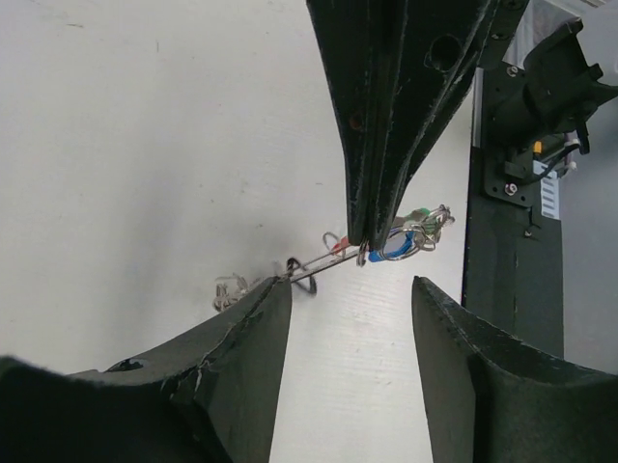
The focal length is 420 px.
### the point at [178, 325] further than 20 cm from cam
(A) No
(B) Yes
B

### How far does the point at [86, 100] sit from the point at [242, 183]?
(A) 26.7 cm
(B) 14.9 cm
B

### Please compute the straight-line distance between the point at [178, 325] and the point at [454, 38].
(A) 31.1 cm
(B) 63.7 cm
A

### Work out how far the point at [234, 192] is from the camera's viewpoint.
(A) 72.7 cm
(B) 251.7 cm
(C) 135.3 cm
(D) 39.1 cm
D

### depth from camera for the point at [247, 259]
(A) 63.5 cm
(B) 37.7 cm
B

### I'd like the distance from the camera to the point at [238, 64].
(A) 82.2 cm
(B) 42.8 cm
B

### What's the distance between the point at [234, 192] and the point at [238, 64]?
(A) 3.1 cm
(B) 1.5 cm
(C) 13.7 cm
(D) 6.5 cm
C

